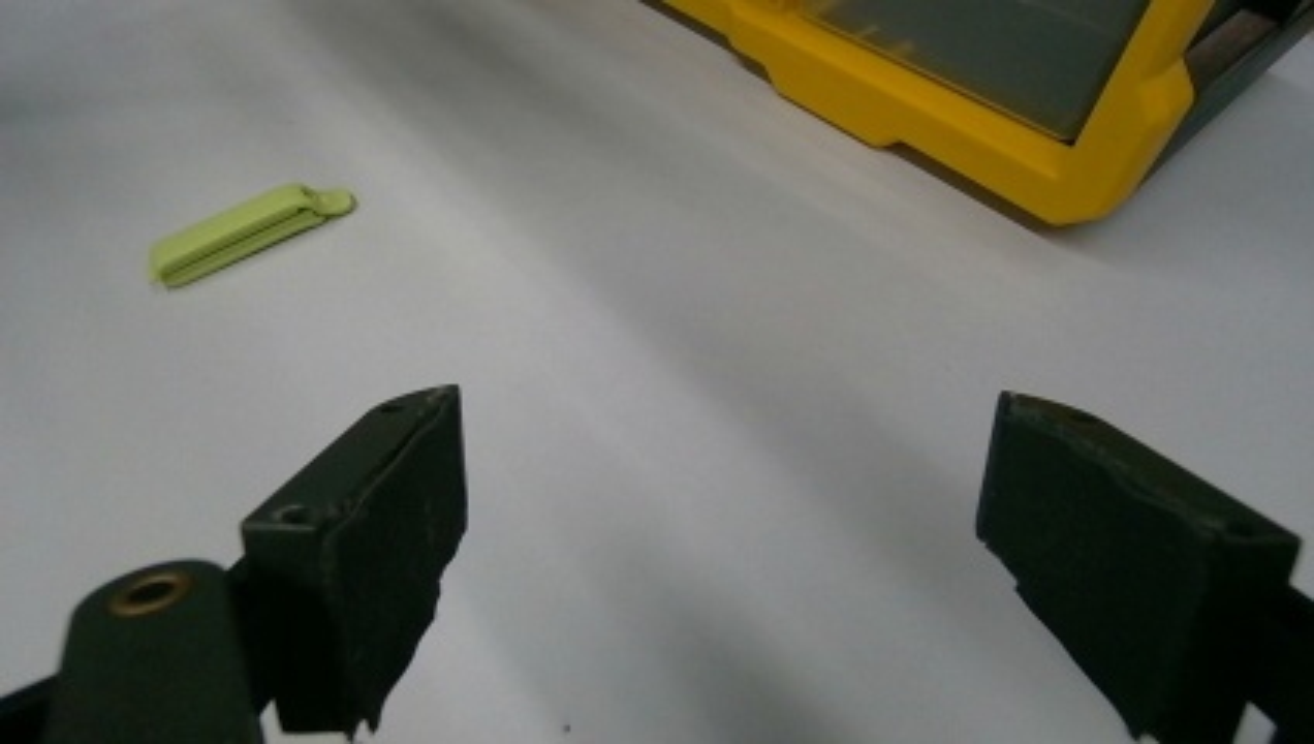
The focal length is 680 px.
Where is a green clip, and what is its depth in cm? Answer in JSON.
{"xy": [292, 209], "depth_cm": 22.8}
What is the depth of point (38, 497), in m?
0.184
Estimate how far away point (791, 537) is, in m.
0.164
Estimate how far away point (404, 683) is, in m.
0.150
